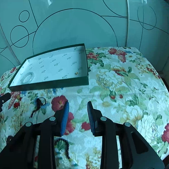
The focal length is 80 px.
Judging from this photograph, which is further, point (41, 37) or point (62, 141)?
point (41, 37)

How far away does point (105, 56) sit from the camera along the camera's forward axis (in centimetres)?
30.5

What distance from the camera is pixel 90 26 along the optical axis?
312mm

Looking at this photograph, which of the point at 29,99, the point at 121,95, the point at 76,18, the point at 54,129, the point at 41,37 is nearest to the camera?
the point at 54,129

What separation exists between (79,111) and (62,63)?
21.0cm

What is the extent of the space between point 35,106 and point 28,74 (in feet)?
0.60

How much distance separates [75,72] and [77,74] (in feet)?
0.04

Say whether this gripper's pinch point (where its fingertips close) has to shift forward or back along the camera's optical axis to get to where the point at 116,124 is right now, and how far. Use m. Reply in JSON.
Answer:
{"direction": "back", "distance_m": 0.056}

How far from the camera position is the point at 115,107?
6.87 inches

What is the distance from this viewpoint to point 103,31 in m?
0.33

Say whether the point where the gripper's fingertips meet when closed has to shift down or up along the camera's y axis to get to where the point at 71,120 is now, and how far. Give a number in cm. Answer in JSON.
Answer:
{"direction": "down", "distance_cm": 4.6}

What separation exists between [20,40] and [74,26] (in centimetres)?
32.5

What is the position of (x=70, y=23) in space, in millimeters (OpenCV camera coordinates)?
(-62, -287, 293)

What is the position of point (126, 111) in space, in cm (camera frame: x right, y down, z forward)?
(10.1, 6.3, 16.3)

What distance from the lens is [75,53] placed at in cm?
34.3

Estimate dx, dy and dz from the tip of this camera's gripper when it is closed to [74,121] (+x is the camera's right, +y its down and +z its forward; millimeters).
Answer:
(-13, 47, 34)

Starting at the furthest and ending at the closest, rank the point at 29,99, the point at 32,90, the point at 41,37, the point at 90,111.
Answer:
the point at 41,37
the point at 32,90
the point at 29,99
the point at 90,111

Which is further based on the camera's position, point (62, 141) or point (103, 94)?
point (103, 94)

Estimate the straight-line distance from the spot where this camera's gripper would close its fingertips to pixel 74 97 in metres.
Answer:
0.08

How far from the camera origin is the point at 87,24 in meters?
0.30

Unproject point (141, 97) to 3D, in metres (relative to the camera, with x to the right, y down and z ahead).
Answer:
(0.158, 0.034, 0.179)

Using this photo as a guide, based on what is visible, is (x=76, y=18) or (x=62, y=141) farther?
(x=76, y=18)

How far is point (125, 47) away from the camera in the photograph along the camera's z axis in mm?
349

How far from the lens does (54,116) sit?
0.08 metres

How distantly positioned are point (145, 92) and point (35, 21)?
535 millimetres

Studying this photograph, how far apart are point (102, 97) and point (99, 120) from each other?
0.400ft

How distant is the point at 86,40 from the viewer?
0.37m
